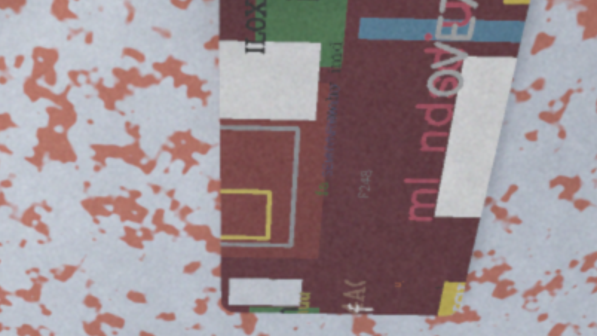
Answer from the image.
measured depth of pixel <416, 84> - 12.0 cm
the card seen at <363, 106> depth value - 12.2 cm
pixel <66, 54> depth from viewpoint - 11.4 cm
depth gap pixel <498, 213> vs pixel <220, 70> - 2.1 cm
